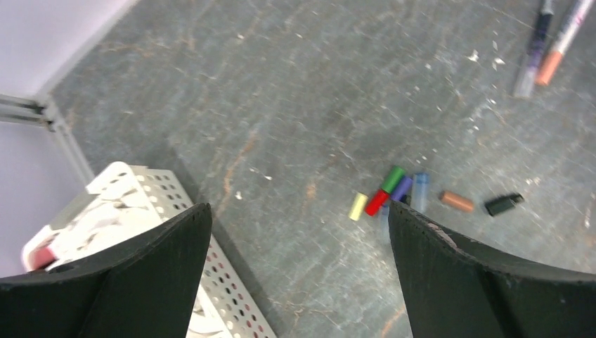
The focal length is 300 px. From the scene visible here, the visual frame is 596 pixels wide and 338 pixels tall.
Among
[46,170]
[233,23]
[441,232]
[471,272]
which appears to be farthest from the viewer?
[46,170]

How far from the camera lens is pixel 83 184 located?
1.544 ft

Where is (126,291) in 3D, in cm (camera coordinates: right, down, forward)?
(-4.5, 3.1, 7.6)

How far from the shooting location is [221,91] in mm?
399

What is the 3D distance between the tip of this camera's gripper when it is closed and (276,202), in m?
0.233

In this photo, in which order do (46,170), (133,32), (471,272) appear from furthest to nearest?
(46,170) > (133,32) > (471,272)

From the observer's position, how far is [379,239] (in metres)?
0.347

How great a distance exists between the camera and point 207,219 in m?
0.142

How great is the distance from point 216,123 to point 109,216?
0.552ft

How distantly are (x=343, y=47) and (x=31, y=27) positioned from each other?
422 mm

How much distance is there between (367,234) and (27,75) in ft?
1.829

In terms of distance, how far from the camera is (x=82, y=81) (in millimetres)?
461

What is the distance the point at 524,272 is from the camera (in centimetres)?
6.5

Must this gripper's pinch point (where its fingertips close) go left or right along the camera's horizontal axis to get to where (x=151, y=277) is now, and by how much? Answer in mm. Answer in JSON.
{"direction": "left", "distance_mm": 43}

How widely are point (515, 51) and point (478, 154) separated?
0.111 m

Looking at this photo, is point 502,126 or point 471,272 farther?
point 502,126

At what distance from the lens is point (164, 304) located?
0.097 meters

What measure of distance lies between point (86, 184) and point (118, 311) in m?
0.483

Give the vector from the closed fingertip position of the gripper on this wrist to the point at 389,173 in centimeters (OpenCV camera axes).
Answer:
(9.9, -1.4, 19.4)

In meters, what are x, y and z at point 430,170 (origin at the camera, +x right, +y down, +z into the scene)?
(0.140, 0.001, 0.333)

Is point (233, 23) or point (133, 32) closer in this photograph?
point (233, 23)

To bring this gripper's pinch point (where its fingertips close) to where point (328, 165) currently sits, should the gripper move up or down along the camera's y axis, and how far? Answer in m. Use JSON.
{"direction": "up", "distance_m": 0.024}

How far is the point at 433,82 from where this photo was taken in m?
0.331

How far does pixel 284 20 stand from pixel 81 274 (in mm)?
373

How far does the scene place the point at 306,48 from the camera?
1.209ft

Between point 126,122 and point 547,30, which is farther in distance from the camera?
point 126,122

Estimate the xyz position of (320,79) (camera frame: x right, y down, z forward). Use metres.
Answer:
(0.021, -0.109, 0.364)
